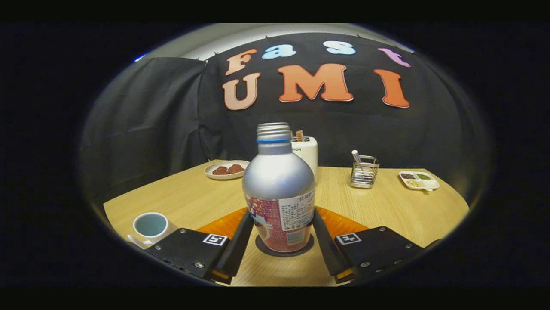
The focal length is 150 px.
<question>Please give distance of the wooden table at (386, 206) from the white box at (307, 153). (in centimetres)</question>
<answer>23.0 cm</answer>
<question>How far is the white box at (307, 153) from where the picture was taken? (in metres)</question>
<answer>0.331 m</answer>
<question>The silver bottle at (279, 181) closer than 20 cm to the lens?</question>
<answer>yes</answer>
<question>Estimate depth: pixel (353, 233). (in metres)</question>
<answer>0.076 m</answer>
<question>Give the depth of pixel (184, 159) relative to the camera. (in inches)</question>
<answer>35.2 in</answer>
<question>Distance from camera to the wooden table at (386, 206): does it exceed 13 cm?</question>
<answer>yes</answer>
